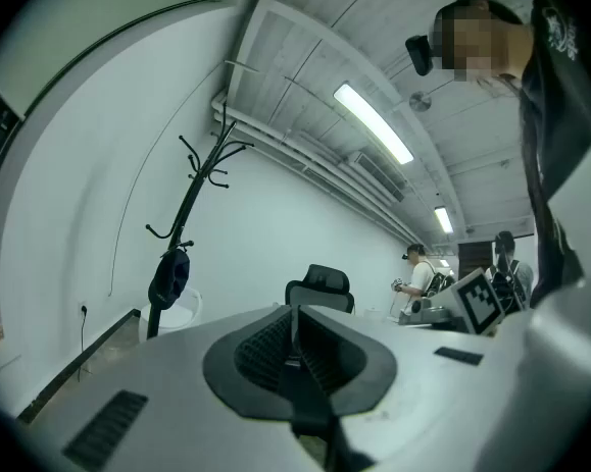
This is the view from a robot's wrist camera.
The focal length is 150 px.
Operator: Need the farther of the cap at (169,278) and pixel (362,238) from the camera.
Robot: pixel (362,238)
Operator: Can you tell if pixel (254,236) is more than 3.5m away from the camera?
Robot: no
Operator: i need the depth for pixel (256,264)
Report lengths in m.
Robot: 1.9m
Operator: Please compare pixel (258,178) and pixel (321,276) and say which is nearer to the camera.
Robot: pixel (321,276)
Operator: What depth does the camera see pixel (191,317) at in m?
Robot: 1.1m
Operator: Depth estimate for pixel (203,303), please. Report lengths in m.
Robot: 1.6m
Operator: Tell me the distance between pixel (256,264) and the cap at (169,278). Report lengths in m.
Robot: 1.4m
